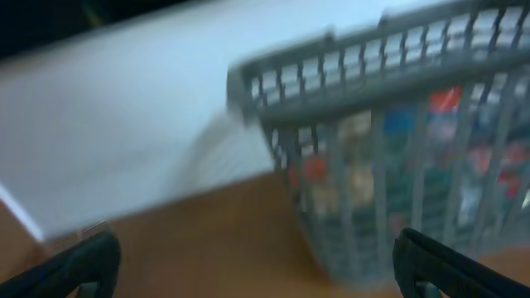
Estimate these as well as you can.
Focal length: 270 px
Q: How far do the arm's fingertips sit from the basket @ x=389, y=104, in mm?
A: 152 mm
